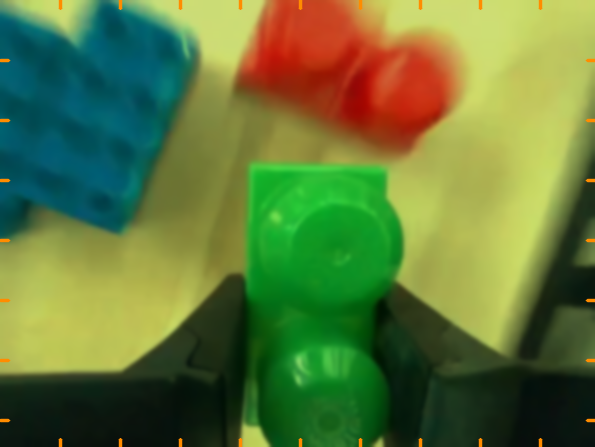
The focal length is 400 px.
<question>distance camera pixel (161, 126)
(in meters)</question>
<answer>Pixel (161, 126) sits about 0.110 meters away.</answer>
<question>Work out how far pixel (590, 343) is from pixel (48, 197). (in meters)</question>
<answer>I get 0.209 meters.</answer>
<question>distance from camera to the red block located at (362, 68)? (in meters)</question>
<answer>Maybe 0.122 meters.</answer>
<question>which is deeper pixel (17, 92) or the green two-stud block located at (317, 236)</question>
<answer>Pixel (17, 92) lies farther out.</answer>
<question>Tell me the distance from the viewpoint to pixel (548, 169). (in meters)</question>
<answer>I'd say 0.159 meters.</answer>
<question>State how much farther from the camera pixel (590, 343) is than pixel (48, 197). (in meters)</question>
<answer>Pixel (590, 343) is farther by 0.069 meters.</answer>
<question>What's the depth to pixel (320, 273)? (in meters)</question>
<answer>That's 0.071 meters.</answer>
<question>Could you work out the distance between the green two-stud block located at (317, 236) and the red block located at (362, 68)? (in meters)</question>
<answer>roughly 0.072 meters</answer>
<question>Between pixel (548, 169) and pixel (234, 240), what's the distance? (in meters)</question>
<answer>About 0.121 meters apart.</answer>
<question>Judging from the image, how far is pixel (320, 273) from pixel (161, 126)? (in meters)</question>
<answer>Approximately 0.067 meters.</answer>
